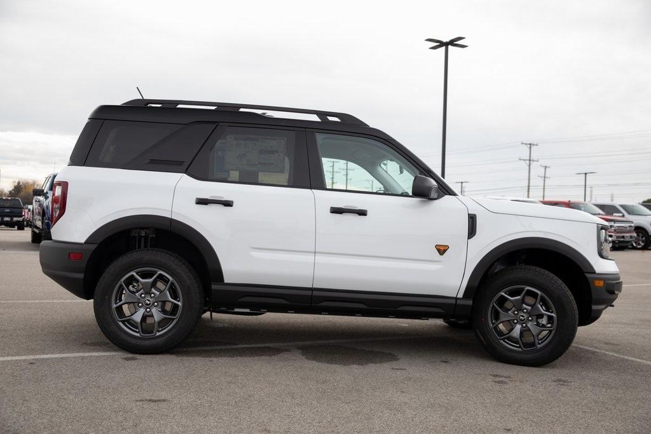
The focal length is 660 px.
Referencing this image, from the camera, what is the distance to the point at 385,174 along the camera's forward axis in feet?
18.5

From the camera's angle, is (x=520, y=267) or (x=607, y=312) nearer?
(x=520, y=267)

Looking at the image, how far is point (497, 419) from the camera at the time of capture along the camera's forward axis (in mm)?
3996

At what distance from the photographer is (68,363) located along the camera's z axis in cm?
500

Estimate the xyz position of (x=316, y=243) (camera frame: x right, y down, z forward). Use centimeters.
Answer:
(-7, 21, 540)

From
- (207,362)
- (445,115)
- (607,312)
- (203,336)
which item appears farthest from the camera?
(445,115)

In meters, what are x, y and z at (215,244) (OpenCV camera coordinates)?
(-0.91, 0.23, 5.43)

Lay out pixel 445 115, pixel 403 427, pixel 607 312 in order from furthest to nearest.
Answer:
pixel 445 115
pixel 607 312
pixel 403 427

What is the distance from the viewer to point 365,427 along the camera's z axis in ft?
12.3

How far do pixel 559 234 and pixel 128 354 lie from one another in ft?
12.3

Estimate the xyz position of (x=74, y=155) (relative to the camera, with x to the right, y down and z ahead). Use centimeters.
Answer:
(-212, -52, 554)

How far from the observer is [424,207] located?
5.49 meters

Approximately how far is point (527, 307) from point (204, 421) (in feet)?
9.83

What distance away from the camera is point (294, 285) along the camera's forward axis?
5.43 m

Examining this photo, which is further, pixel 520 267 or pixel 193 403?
pixel 520 267

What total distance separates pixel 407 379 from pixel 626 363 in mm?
2191

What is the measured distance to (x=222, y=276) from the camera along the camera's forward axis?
5449 millimetres

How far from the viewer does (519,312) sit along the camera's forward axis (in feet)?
18.1

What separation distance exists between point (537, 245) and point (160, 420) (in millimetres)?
3379

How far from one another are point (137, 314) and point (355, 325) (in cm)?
269

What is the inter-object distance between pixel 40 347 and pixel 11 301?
9.15 feet

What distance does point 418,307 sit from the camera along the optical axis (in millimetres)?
5449

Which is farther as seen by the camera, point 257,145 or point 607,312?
point 607,312
